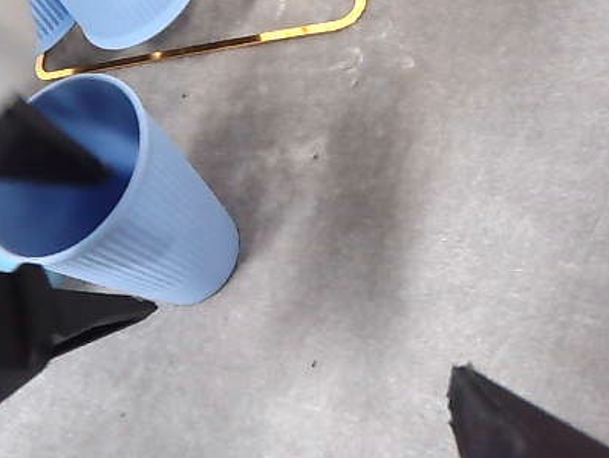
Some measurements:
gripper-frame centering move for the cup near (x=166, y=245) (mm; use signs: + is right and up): [-21, -36]
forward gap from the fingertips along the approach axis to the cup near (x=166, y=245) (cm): 15
